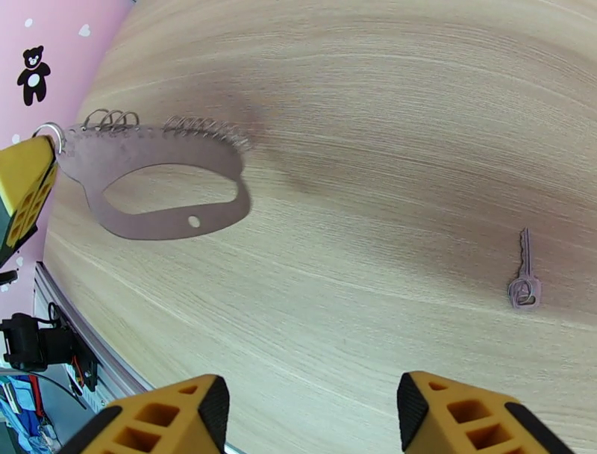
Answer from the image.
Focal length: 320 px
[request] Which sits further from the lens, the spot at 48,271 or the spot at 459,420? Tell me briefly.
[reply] The spot at 48,271 is the farther one.
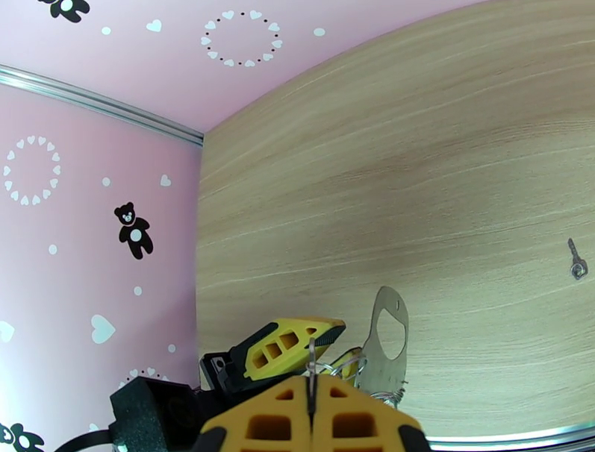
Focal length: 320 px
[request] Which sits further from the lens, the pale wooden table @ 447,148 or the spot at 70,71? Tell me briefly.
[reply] The spot at 70,71 is the farther one.
